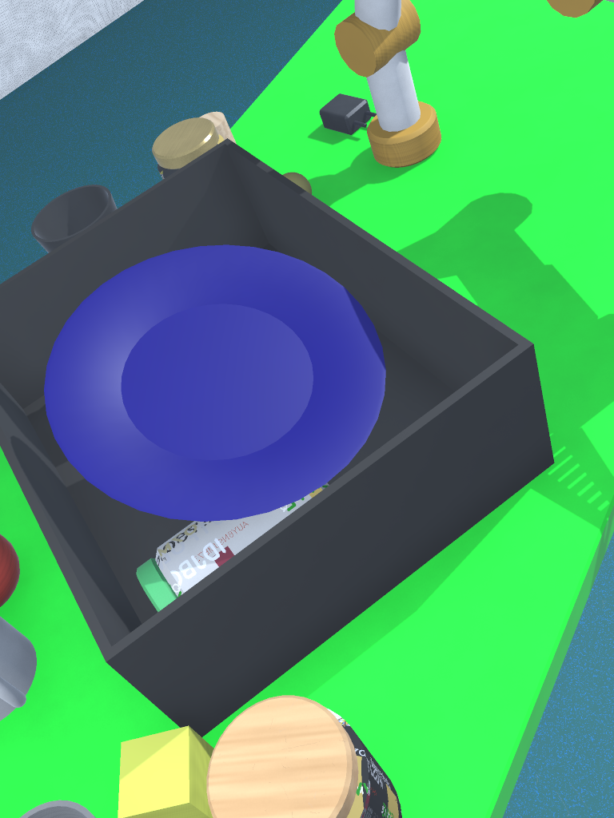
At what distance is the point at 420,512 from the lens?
53.4 cm

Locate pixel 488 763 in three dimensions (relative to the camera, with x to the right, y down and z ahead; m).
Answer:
(0.101, 0.198, 0.475)

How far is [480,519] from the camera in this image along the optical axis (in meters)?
0.576

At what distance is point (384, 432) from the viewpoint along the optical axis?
64.8 cm

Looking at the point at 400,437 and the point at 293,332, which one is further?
the point at 293,332

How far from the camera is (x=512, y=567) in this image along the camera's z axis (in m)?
0.547

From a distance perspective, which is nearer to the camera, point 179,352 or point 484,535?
point 484,535

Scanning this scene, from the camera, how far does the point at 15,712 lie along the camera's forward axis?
59.4 cm

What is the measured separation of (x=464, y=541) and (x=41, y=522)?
0.275 m

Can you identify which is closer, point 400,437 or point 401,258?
point 400,437

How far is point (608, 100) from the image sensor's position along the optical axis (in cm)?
83.4

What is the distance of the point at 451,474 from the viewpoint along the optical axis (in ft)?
1.736

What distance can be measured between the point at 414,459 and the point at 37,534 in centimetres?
35.3

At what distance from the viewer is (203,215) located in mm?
797

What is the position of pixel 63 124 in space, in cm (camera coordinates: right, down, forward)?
(-81.7, -95.6, 286.2)

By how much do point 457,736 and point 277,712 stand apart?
124 millimetres

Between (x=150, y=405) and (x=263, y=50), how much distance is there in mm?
2449

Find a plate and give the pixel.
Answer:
[214, 383]
